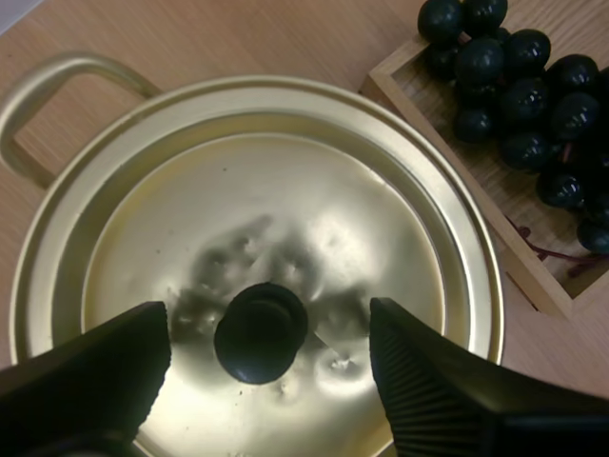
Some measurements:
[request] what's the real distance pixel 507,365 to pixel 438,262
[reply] 0.116 m.
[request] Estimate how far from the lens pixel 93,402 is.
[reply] 0.081 m.
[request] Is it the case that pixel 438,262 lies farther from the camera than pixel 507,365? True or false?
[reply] False.
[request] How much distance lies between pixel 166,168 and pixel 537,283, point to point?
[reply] 0.182 m.
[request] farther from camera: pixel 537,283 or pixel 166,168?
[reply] Pixel 537,283.
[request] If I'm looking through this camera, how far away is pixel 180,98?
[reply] 0.127 m.
